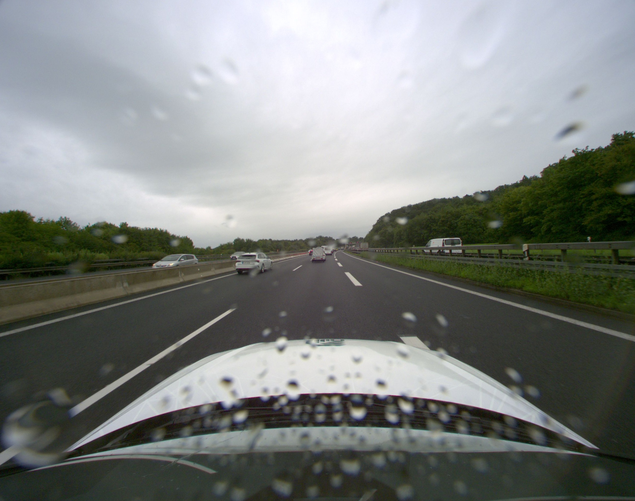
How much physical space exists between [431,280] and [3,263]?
28896 millimetres

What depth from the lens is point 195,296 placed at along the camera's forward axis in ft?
27.1

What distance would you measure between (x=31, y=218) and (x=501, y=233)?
98.0 m

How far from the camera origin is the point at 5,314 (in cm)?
550

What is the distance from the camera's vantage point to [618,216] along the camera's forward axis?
23814mm

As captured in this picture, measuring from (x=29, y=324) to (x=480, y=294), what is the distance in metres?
12.0

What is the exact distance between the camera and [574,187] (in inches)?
1162

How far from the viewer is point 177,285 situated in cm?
1125

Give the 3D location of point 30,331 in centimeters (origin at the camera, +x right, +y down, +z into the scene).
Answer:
(-598, 167, 488)

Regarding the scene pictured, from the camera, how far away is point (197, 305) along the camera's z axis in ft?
22.4

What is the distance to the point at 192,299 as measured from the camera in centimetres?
786

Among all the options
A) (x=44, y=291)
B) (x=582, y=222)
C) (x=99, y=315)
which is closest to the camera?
(x=99, y=315)

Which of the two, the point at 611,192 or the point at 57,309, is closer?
the point at 57,309

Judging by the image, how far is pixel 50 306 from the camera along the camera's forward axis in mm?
6374

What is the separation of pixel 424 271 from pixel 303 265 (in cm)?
1226

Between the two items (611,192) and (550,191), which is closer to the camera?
(611,192)

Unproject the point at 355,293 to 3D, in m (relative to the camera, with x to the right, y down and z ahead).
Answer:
(1.16, 1.51, 8.19)

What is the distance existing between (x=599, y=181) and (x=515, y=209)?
23.1m

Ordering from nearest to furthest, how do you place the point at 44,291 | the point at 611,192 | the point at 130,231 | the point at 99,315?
the point at 99,315 → the point at 44,291 → the point at 611,192 → the point at 130,231

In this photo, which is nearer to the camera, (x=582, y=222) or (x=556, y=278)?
(x=556, y=278)

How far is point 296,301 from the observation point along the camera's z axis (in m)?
7.16

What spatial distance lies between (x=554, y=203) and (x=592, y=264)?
135 feet

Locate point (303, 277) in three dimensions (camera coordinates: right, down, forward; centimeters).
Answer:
(-104, 157, 1322)
